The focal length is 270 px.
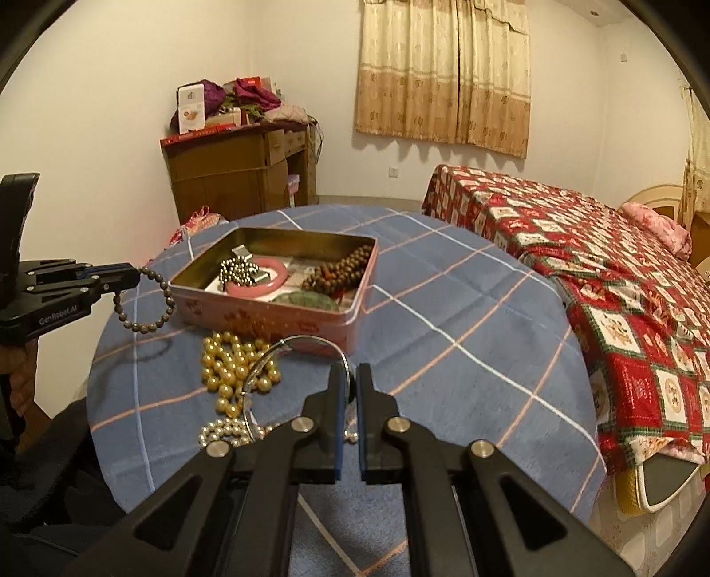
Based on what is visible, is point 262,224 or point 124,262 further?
point 124,262

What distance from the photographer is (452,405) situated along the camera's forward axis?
7.32 inches

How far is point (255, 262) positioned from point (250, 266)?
0.131 ft

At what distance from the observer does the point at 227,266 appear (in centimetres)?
31.0

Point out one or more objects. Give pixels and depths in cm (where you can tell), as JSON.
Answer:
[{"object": "white pearl strand", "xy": [222, 432]}, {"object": "brown cabinet", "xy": [239, 176], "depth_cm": 114.2}, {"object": "gold pearl necklace", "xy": [235, 368]}, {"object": "pink tin box", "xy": [284, 320], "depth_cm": 21.9}, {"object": "thin silver bangle", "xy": [266, 355]}, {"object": "blue checked cloth", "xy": [443, 320], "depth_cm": 26.8}]

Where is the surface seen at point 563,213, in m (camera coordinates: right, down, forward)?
(0.775, -0.320, 0.704)

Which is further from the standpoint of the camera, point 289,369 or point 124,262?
point 124,262

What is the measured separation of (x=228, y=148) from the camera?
1052 millimetres

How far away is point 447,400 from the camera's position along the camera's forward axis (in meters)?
0.191

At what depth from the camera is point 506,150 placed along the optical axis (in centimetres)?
176.9

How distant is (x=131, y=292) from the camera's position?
0.287 m

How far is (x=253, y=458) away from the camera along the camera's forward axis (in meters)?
0.062

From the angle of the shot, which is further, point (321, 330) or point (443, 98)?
point (443, 98)

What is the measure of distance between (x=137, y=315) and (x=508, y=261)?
0.505 metres

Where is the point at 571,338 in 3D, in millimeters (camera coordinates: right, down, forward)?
(246, 39, 220)

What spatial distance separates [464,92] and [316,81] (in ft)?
3.937

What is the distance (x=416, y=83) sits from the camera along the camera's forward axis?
156.6cm

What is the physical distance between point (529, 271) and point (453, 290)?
0.137 m
